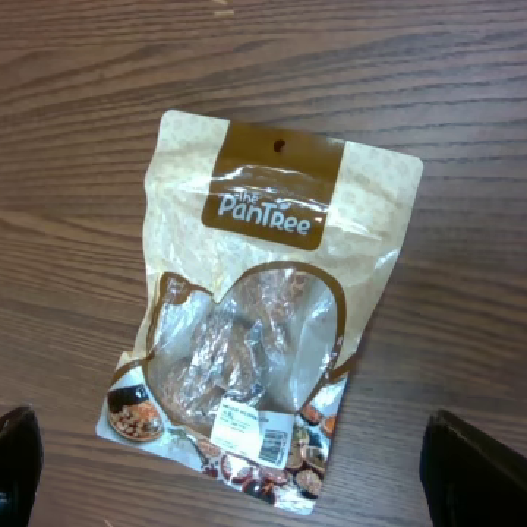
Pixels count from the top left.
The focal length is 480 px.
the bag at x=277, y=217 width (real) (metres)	0.139
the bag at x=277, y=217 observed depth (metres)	0.272
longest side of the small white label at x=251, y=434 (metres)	0.048
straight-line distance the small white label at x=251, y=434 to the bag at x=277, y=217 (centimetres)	13.4
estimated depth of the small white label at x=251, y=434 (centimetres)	29.3
